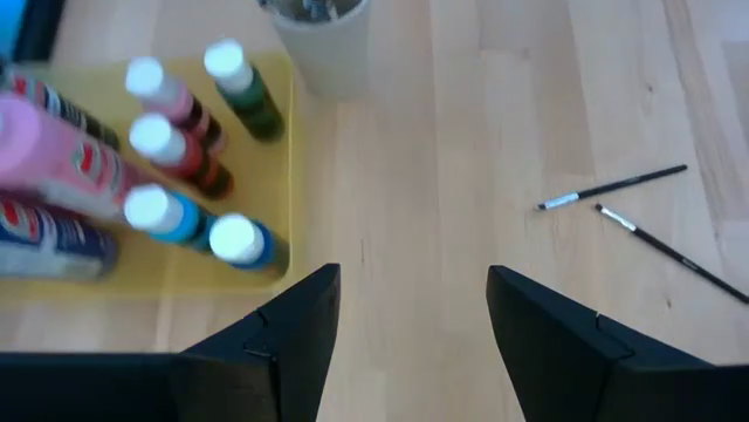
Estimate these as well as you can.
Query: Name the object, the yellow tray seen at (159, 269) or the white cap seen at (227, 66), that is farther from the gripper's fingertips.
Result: yellow tray
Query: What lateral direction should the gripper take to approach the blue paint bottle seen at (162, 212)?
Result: left
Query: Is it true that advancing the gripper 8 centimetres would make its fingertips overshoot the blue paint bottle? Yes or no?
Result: no
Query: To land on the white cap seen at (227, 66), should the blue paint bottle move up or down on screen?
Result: up
